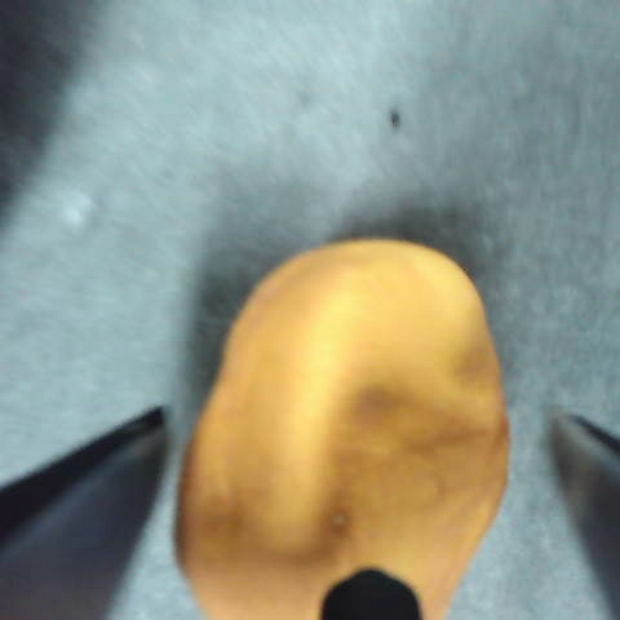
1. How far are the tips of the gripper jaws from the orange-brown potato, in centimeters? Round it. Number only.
4
